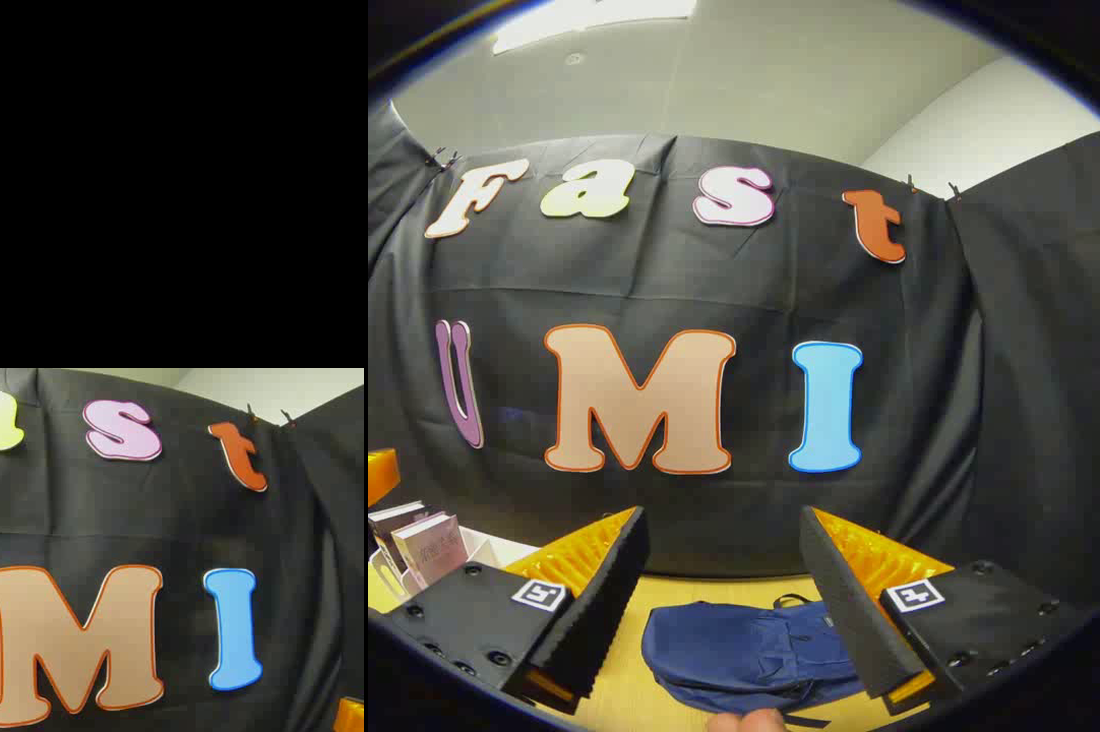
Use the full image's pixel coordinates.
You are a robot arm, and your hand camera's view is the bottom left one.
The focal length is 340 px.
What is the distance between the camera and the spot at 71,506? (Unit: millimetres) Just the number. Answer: 646
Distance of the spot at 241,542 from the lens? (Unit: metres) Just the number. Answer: 0.859
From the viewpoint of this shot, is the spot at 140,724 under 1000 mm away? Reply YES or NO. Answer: YES
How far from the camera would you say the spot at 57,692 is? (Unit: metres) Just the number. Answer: 0.537
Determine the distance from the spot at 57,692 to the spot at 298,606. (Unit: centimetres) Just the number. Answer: 70.6
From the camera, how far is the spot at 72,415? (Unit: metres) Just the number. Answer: 0.719
